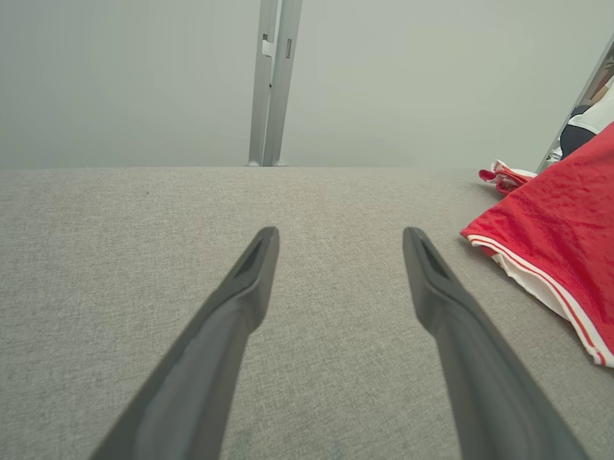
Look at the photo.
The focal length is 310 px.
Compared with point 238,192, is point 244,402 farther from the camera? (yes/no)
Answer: no
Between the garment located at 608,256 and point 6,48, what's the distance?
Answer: My estimate is 80.9 centimetres.
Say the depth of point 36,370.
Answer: Maybe 16.0 centimetres.
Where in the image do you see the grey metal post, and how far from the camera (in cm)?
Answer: 279,82, 64.0 centimetres
